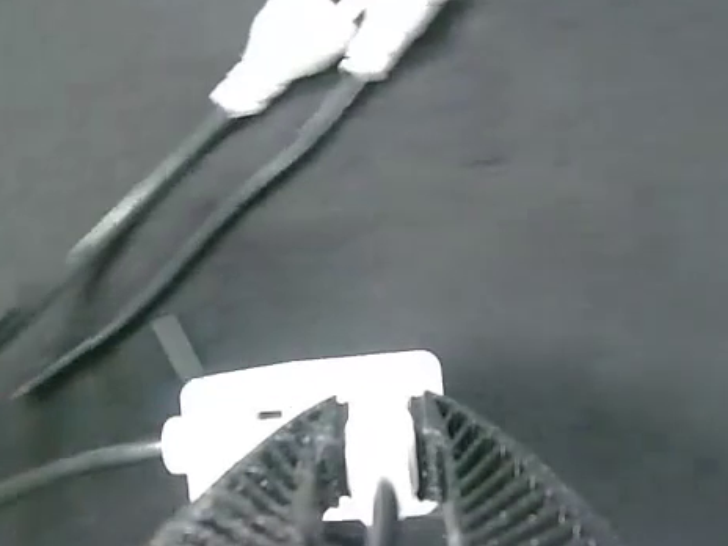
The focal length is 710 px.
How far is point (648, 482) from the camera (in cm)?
19.1
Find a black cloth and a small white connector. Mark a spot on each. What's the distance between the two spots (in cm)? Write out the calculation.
Black cloth: pixel (545, 207), depth ~ 20.6 cm
Small white connector: pixel (302, 33), depth ~ 20.4 cm
Gap across the image ~ 8.5 cm
Depth gap = 20.6 - 20.4 = 0.2 cm
Distance = sqrt(gap across the image**2 + depth gap**2) = sqrt(8.5**2 + 0.2**2) = 8.5 cm
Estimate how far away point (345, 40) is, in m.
0.209
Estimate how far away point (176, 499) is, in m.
0.191
